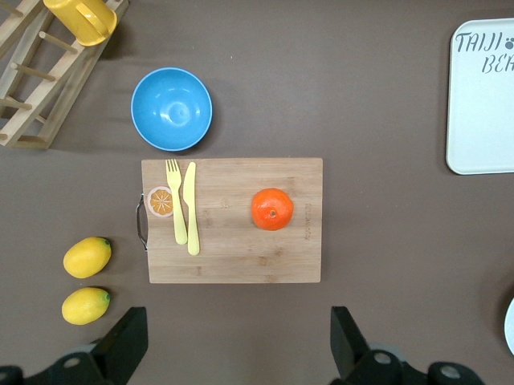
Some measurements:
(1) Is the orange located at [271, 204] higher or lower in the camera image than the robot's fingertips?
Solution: Higher.
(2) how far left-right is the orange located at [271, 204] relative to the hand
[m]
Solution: 0.030 meters right.
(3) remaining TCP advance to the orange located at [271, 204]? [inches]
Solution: ~13.9 inches.
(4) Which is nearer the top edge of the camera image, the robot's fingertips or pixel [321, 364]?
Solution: The robot's fingertips.
